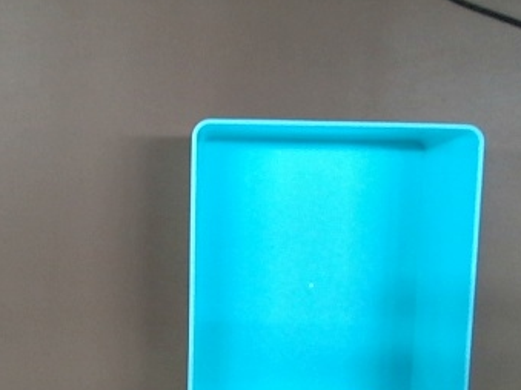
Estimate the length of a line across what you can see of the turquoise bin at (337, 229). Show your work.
True size ≈ 25.8 cm
Edge pixels: (190, 305), (471, 310)
Size in pixels = √((471 − 190)² + (310 − 305)²) = 281 px
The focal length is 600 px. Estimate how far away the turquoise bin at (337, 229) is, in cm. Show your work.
Depth = focal length × true size / size in pixels = 600 × 25.8 / 281 = 55.1 cm
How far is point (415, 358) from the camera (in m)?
0.597
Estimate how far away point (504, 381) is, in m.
0.610
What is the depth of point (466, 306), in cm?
50.3
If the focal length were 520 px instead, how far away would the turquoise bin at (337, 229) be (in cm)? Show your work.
Depth = focal length × true size / size in pixels = 520 × 25.8 / 281 = 47.7 cm
